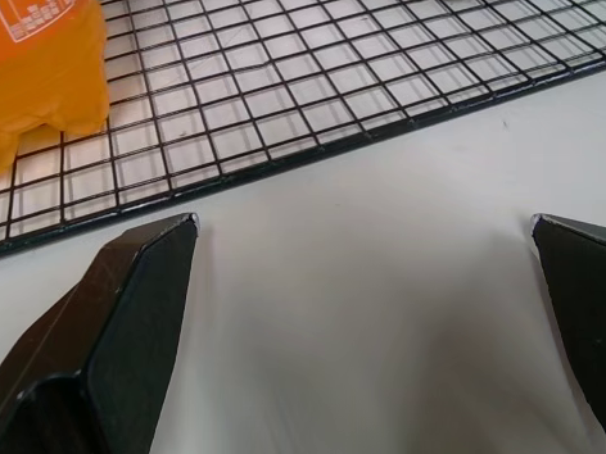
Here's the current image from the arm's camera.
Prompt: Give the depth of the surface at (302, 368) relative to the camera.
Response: Around 9.8cm

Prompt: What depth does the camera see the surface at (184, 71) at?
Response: Around 15.8cm

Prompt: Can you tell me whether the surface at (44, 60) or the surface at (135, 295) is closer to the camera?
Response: The surface at (135, 295)

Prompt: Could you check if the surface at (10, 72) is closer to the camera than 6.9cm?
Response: No

